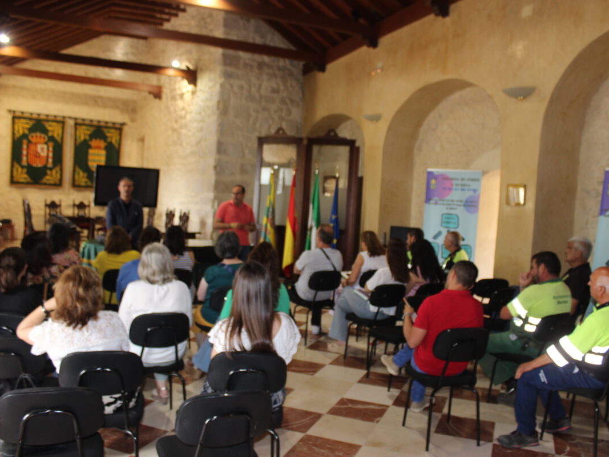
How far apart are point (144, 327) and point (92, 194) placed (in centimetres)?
1215

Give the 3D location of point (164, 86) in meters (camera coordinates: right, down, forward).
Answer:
(-3.08, -3.12, 12.58)

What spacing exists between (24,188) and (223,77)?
6.86 metres

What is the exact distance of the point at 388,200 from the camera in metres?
8.37

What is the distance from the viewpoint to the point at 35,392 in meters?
1.98

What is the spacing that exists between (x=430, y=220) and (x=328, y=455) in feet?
16.3

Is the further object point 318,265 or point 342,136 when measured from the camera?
point 342,136

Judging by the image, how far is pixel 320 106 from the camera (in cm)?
1001

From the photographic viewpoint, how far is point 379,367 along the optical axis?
4714 millimetres

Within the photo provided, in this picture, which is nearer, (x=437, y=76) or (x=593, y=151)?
(x=593, y=151)

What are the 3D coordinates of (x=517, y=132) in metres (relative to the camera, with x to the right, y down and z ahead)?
(2.22, -1.00, 5.91)

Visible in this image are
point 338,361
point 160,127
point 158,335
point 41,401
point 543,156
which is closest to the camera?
point 41,401

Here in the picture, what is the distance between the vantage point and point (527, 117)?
5789 mm

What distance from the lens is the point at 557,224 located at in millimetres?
5896

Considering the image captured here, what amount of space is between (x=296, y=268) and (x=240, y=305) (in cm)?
280

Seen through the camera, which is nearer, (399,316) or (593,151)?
(399,316)

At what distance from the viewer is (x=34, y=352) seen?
263 cm

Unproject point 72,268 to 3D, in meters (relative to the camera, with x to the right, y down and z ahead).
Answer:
(-1.09, 0.19, 2.69)

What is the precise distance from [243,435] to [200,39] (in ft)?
26.2

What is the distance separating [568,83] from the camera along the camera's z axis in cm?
553

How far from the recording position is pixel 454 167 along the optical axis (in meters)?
8.05

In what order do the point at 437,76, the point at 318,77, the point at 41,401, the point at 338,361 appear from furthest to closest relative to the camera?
the point at 318,77 > the point at 437,76 > the point at 338,361 > the point at 41,401

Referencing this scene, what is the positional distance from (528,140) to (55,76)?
1005cm
